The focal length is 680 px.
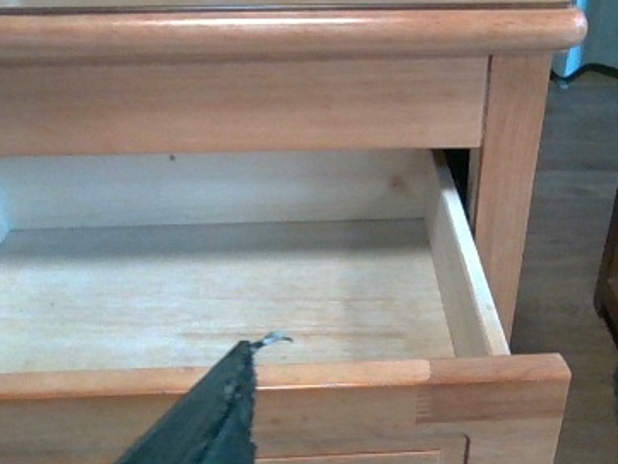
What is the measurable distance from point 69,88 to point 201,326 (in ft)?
0.560

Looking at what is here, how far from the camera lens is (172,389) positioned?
0.268 m

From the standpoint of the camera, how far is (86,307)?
482mm

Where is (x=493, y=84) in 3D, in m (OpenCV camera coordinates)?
(0.110, -0.088, 0.395)

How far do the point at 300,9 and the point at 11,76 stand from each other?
170mm

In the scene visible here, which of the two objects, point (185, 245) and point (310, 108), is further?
point (185, 245)

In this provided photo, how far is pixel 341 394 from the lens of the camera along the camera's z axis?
26.7 cm

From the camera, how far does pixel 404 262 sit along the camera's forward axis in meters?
0.505

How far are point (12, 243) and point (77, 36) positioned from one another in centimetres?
23.3

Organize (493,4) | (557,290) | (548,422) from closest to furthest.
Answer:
(548,422)
(493,4)
(557,290)

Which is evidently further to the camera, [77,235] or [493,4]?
[77,235]

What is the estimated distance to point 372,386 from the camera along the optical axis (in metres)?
0.264

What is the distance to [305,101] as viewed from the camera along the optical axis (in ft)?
1.323

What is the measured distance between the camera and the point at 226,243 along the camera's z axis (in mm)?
535

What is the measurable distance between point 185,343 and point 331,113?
174 mm

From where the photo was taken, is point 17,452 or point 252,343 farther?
point 252,343

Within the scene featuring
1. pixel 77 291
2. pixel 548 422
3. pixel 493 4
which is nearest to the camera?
pixel 548 422

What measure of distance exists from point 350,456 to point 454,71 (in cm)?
22.5

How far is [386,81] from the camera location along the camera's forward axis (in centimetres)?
39.5

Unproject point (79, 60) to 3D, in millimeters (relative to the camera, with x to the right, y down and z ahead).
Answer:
(-127, -96, 387)

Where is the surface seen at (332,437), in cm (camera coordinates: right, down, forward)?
(1.0, 8.3, 28.0)

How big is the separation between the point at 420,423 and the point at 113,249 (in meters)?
0.332

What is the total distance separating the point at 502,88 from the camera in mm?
396
